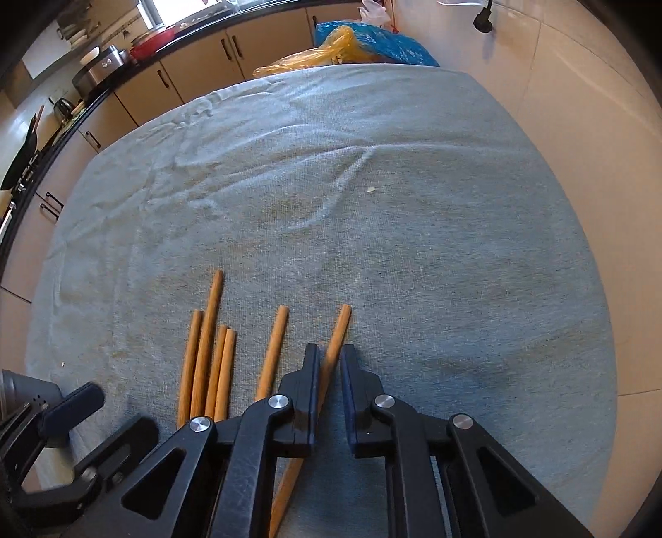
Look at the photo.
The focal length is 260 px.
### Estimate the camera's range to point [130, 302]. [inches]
Maybe 6.2 in.

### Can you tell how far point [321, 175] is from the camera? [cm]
The camera is 17.1 cm from point [321, 175].

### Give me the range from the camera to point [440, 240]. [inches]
About 5.6 in.

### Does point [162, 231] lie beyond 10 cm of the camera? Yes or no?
Yes.

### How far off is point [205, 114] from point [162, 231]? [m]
Roughly 0.186 m in a straight line.

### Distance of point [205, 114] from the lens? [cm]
24.1 cm from the camera.

